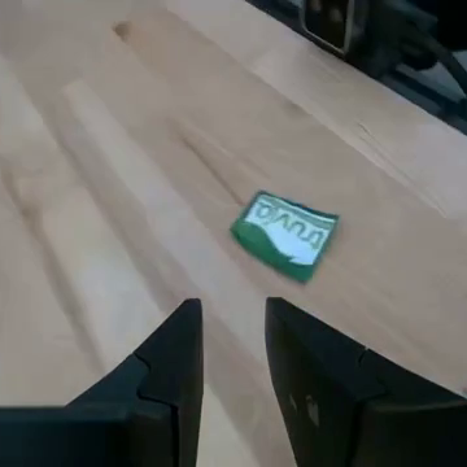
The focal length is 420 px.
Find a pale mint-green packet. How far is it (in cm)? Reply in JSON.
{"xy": [282, 231], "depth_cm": 22.5}
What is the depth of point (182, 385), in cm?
6.4
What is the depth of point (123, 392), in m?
0.06
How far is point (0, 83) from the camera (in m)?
0.39
